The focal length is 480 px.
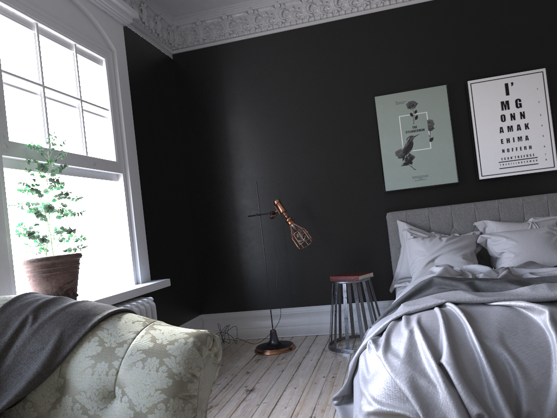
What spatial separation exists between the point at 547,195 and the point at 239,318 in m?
3.58

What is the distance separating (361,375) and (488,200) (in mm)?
3012

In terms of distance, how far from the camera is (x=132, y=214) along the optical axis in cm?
432

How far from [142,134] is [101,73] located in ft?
2.85

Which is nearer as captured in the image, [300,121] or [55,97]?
[55,97]

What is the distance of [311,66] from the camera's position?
553cm

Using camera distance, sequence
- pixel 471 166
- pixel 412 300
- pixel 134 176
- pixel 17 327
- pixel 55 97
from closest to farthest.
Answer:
pixel 17 327 → pixel 412 300 → pixel 55 97 → pixel 134 176 → pixel 471 166

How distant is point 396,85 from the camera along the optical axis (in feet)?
17.4

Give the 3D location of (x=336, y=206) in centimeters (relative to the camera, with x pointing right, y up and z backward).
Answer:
(66, 14, -547)

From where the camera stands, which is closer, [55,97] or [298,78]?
[55,97]

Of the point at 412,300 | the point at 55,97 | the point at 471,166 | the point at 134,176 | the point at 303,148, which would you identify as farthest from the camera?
the point at 303,148

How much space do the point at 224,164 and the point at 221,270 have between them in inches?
50.1

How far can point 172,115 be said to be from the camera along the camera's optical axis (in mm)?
5701

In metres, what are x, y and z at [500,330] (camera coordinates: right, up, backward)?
(1.20, -0.60, -2.62)

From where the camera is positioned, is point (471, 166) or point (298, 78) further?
point (298, 78)

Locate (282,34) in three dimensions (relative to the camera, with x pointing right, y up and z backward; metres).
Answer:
(0.04, 2.14, -5.60)

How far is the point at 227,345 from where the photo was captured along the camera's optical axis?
5.49 metres

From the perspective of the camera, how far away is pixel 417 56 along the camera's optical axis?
5265 mm

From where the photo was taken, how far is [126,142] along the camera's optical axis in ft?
14.2

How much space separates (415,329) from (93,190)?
313 cm

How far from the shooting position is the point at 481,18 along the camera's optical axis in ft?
16.8

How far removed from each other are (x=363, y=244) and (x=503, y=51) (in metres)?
2.51

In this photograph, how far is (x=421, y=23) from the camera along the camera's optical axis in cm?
525
